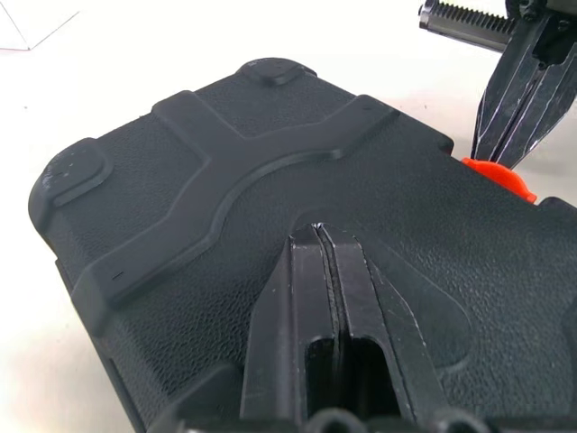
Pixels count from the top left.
farther item, the point at column 380, row 258 vs the point at column 390, row 309: the point at column 380, row 258
distance the point at column 380, row 258 to the point at column 547, row 65: 109 mm
camera-to-point at column 156, row 322 distance: 92 mm
